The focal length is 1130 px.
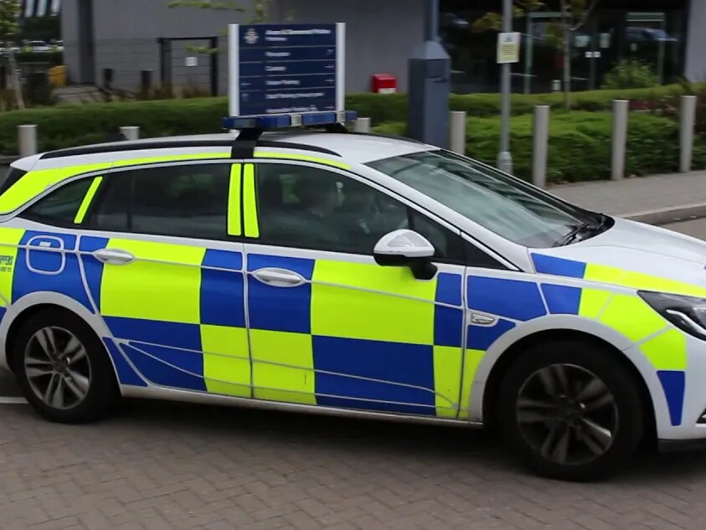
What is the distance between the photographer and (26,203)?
645cm

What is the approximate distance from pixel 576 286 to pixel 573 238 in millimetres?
659

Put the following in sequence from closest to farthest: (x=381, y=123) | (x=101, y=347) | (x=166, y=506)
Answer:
(x=166, y=506), (x=101, y=347), (x=381, y=123)

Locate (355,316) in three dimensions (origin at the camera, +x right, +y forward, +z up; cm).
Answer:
(1, 537, -25)

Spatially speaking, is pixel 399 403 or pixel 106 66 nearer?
pixel 399 403

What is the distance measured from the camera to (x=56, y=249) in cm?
617

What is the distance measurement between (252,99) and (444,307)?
3981mm

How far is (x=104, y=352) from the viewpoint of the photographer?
19.9ft

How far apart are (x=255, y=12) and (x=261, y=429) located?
1345 cm

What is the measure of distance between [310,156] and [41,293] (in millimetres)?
1658

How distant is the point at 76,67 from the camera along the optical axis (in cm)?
3750

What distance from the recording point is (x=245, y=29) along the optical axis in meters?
8.76

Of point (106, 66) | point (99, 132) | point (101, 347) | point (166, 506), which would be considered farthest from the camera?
point (106, 66)

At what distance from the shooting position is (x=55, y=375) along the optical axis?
6241 mm

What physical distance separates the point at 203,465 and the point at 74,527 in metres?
0.87

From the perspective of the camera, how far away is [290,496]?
204 inches

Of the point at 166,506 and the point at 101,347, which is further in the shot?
the point at 101,347

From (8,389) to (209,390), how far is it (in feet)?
6.10

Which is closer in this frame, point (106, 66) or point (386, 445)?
point (386, 445)

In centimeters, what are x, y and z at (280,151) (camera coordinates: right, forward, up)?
(-37, 585, 58)

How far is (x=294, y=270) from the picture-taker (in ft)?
18.1

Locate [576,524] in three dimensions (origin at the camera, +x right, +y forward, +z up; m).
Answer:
(0.95, 4.76, -1.10)

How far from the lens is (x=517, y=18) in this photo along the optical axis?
89.3ft
